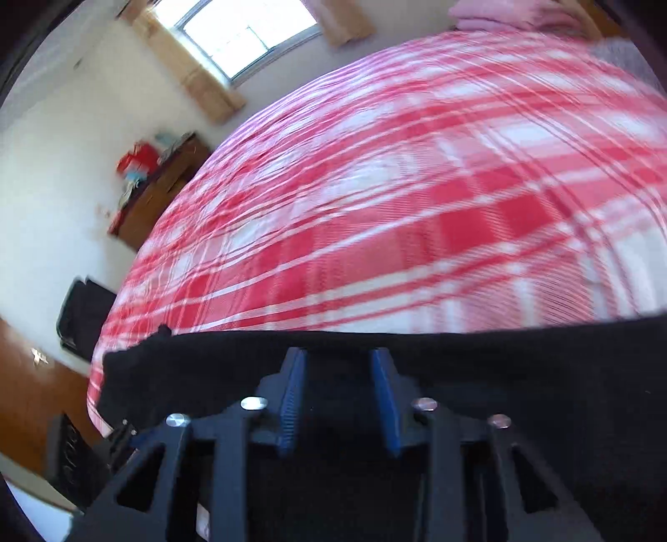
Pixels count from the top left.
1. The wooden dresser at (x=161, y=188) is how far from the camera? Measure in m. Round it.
around 1.64 m
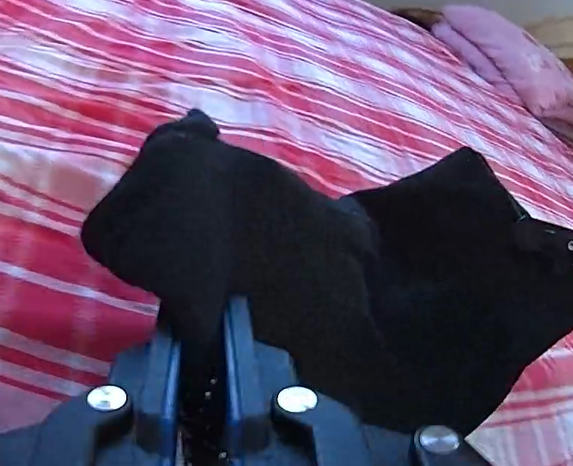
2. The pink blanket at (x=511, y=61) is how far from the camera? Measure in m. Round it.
around 1.26 m
